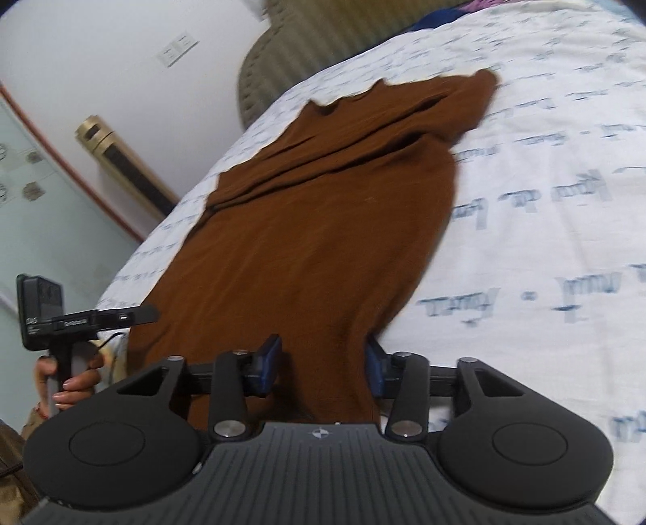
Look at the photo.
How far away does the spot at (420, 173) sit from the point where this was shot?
8.5 inches
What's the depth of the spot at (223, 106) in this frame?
44.9 inches
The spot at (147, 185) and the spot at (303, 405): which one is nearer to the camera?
the spot at (303, 405)
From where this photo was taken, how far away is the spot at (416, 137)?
9.1 inches
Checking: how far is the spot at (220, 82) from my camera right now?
42.5 inches
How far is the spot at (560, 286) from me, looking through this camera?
4.2 inches
